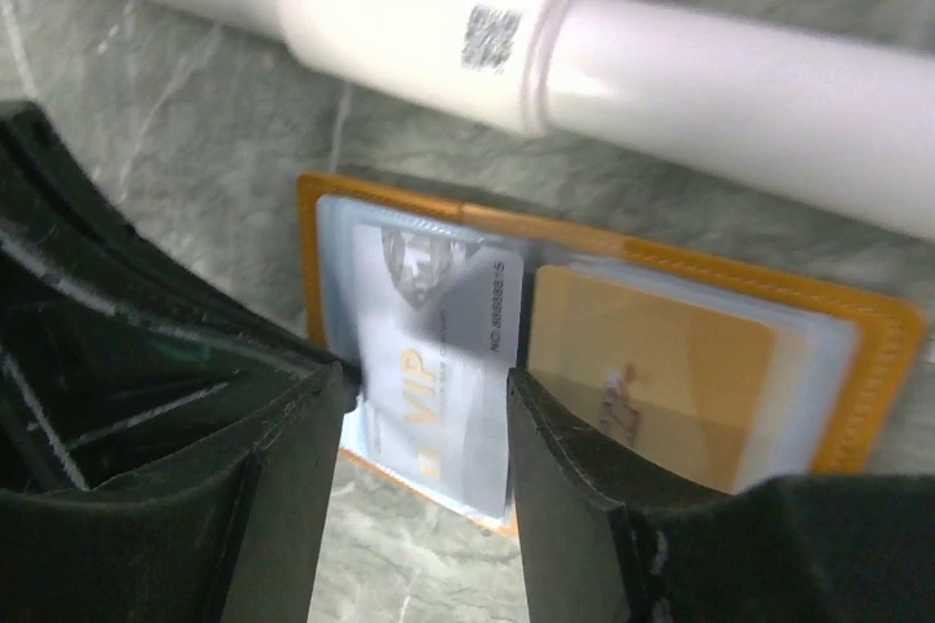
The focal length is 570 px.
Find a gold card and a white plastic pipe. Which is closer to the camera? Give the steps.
Gold card: pixel (657, 366), depth: about 12.9 cm
White plastic pipe: pixel (829, 120), depth: about 8.7 cm
Depths: 8.7 < 12.9
Closer: white plastic pipe
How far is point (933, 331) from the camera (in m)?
0.108
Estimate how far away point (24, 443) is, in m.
0.140
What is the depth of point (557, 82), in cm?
10.3
